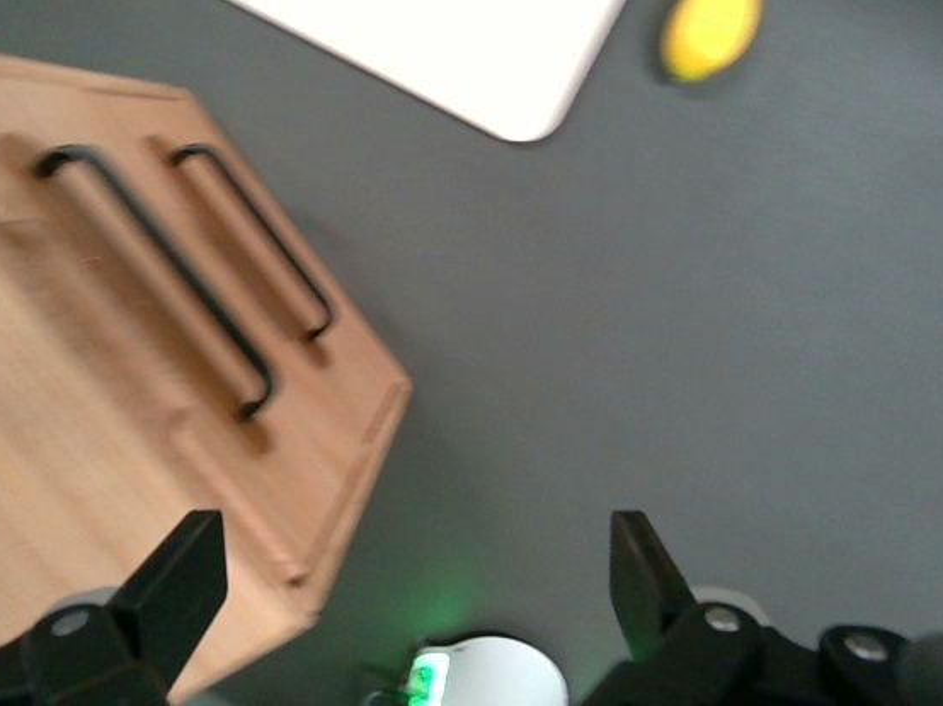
Q: What's the left-right and up-down distance between where the gripper is pointing and the handle at (57, 157) in m? Just the number. Count right and up as positive.
A: (-0.186, +0.101)
Q: Please report the distance between the lens and the handle at (57, 157). (Unit: m) Just the number.
A: 0.320
